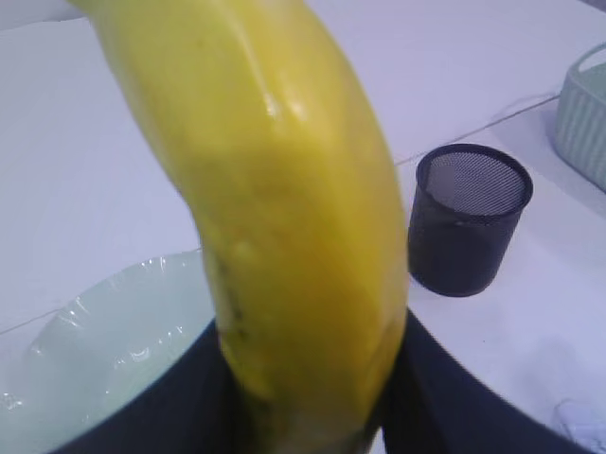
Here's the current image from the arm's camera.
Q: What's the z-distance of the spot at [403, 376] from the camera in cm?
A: The camera sees the spot at [403, 376] at a depth of 8.8cm.
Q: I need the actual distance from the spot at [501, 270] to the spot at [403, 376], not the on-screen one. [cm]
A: A string stretched from the spot at [501, 270] to the spot at [403, 376] would measure 36.5cm.
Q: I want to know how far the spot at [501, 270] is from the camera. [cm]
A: The spot at [501, 270] lies at roughly 41.6cm from the camera.
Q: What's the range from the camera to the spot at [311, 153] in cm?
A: The spot at [311, 153] sits 6.2cm from the camera.
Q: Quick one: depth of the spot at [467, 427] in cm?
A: The spot at [467, 427] appears at a camera distance of 6.7cm.
